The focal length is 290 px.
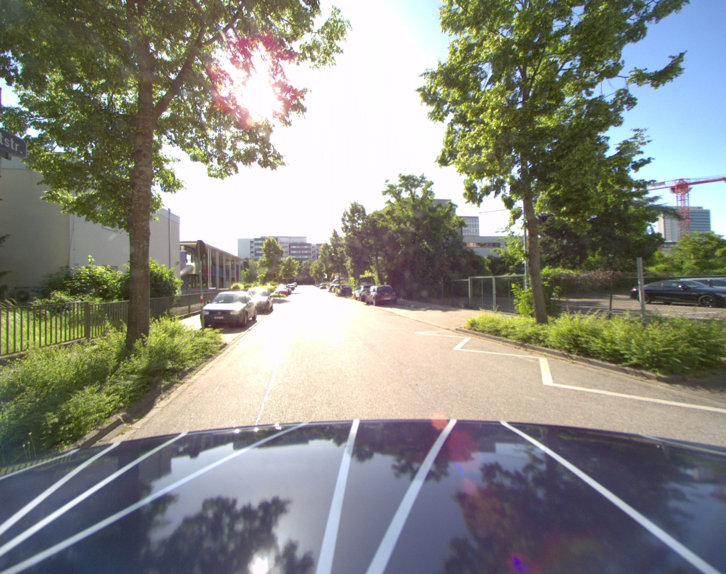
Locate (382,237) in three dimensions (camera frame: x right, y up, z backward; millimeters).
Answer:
(1864, 4631, -26681)

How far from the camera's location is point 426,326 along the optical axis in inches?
468

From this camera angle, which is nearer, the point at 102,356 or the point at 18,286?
the point at 102,356

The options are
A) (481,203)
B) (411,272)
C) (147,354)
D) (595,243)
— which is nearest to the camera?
(147,354)

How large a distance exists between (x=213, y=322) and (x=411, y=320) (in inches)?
333

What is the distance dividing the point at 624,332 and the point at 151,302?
48.5 ft

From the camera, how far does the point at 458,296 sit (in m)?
27.2

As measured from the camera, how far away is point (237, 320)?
11.3 metres

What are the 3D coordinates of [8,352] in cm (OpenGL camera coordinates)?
(-831, -153, -660)

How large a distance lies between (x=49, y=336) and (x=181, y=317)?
6144 millimetres

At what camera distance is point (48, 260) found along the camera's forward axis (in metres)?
13.3

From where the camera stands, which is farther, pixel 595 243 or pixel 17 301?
pixel 595 243

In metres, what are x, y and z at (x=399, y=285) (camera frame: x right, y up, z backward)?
(3.41, 0.14, -26.47)

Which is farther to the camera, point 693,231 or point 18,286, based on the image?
point 693,231

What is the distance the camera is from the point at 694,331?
17.4ft

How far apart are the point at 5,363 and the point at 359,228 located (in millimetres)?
26852

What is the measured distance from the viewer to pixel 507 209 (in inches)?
348

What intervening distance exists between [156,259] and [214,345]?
18598mm

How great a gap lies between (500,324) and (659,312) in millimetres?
11535

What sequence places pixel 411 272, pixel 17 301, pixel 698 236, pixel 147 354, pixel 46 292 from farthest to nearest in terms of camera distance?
pixel 698 236 → pixel 411 272 → pixel 17 301 → pixel 46 292 → pixel 147 354

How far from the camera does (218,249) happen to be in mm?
40117

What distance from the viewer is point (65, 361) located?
4353 millimetres

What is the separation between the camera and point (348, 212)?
30.0 metres
